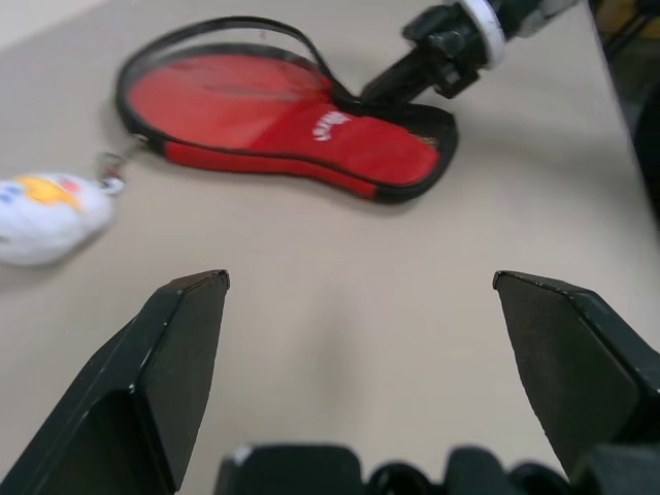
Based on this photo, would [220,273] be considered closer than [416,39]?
Yes

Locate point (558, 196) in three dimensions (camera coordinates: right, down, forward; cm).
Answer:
(15.4, -3.6, 27.2)

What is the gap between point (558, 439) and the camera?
0.075 metres

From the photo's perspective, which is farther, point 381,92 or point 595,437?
point 381,92

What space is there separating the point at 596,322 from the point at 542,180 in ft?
0.804

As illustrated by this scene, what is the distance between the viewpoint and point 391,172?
0.258 metres

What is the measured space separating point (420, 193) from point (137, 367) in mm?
219

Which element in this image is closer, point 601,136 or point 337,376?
point 337,376

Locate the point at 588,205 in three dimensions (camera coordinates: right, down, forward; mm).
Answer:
(173, -29, 268)

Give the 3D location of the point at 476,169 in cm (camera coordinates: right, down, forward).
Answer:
(10.4, -5.6, 28.6)

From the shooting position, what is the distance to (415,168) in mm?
262

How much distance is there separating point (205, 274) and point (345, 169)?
0.576ft

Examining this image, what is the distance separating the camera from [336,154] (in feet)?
0.888

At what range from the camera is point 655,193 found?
279mm

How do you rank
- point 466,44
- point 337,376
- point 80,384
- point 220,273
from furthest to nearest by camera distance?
point 466,44 > point 337,376 > point 220,273 > point 80,384

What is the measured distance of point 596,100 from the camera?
36.4 centimetres

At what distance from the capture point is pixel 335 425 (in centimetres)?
16.5

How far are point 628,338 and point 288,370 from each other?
13.8cm

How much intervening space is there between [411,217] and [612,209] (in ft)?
0.455

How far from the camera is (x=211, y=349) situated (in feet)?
0.293

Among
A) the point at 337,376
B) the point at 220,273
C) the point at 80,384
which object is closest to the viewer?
the point at 80,384

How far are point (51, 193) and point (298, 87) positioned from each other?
0.688 ft

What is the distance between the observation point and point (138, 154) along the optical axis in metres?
0.274
